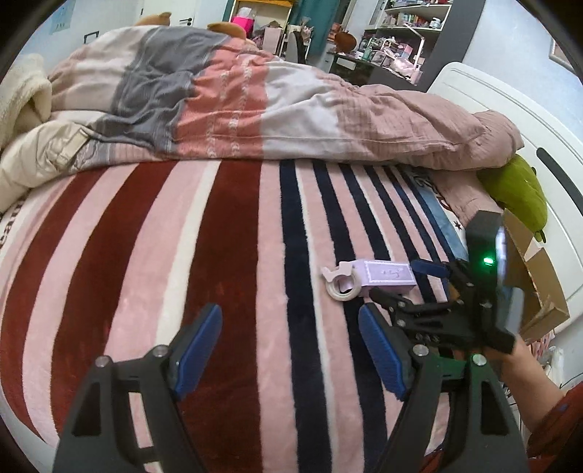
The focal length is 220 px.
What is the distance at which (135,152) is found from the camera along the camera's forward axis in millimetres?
293

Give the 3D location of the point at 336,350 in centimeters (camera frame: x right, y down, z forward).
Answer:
(4.8, 10.9, 21.2)

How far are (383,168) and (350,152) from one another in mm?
173

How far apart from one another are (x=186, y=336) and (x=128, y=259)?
183mm

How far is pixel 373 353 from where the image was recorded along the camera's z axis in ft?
0.30

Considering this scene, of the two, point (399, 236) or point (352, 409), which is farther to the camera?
point (399, 236)

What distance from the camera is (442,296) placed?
11.75 inches

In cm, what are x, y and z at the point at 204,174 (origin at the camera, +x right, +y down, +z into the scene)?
(-13.9, -11.5, 32.7)

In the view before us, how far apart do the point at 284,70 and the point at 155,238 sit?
41.8 centimetres

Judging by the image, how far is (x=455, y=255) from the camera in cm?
38.4

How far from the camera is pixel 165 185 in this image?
28.9cm

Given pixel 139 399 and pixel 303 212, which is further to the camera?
pixel 303 212

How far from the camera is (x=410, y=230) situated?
0.39 meters

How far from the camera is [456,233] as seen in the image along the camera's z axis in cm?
43.7

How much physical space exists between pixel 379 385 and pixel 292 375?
9.9 cm

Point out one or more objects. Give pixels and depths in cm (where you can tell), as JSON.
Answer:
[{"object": "cardboard box", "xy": [536, 287]}, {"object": "striped bed", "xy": [233, 254], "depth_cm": 25.0}]

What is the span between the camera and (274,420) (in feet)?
0.49

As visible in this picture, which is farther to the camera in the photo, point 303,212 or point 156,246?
point 303,212
